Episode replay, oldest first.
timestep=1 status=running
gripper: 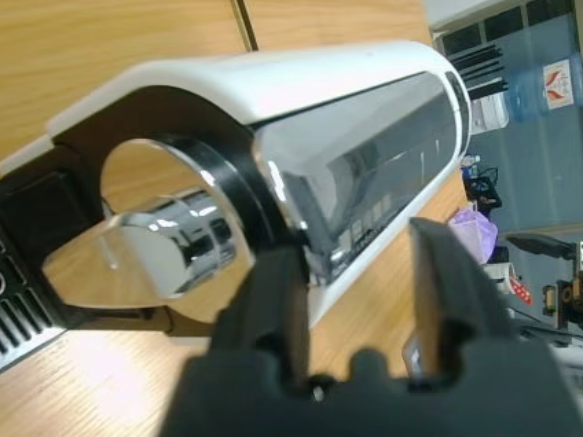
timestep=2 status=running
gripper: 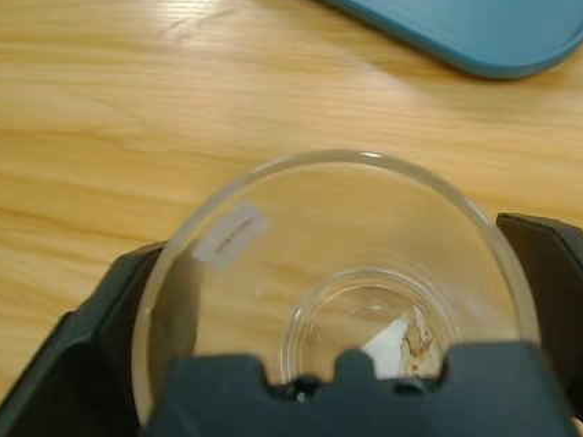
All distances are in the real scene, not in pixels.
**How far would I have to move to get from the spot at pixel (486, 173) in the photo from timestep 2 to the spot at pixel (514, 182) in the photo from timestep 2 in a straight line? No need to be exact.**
1cm

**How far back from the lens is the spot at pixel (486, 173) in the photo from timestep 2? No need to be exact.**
16cm

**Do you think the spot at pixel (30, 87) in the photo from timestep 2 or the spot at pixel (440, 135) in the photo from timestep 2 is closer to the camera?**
the spot at pixel (440, 135) in the photo from timestep 2

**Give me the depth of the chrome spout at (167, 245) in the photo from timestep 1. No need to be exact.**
12cm

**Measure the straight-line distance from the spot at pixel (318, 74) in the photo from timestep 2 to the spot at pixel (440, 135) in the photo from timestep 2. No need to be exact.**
7cm

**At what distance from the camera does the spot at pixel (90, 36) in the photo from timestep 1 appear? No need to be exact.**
32cm

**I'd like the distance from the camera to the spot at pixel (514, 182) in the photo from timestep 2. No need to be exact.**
15cm

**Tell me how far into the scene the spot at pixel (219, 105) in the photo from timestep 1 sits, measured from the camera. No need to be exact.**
12cm

